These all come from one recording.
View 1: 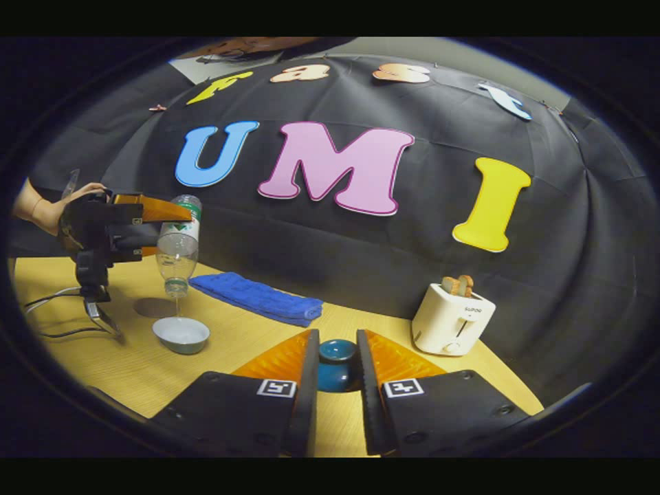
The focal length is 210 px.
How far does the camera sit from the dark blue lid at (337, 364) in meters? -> 0.109 m
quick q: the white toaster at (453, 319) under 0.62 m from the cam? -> yep
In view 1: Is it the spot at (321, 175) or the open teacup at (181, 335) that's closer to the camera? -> the open teacup at (181, 335)
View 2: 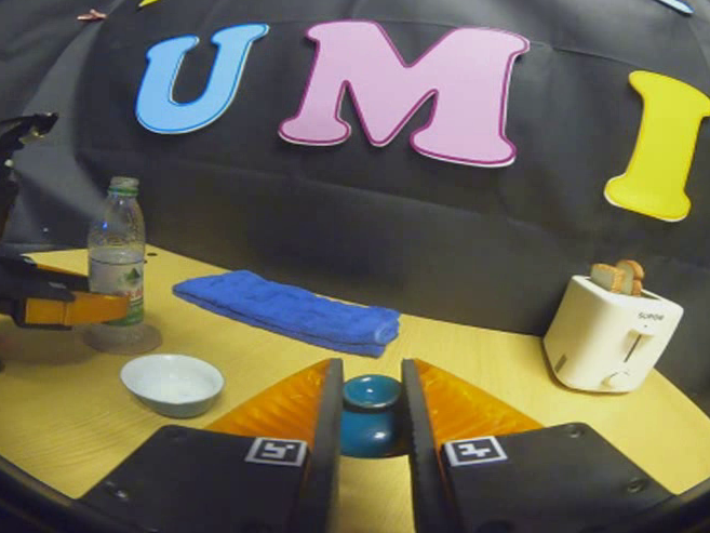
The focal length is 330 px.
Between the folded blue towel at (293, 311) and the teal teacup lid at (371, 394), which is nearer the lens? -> the teal teacup lid
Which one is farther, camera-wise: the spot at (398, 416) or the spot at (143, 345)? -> the spot at (143, 345)
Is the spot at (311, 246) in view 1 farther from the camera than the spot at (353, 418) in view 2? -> yep
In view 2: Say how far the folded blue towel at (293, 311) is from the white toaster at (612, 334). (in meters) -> 0.431 m
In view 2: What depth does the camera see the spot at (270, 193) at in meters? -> 0.546 m
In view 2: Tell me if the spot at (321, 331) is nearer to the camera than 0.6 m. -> yep
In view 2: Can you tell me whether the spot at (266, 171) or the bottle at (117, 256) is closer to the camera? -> the bottle at (117, 256)
